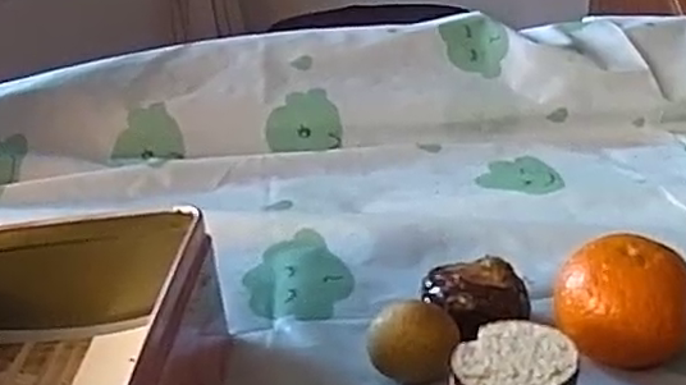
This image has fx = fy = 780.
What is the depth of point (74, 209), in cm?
37.0
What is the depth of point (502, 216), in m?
0.345
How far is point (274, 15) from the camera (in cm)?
250.8
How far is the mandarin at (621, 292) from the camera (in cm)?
24.2
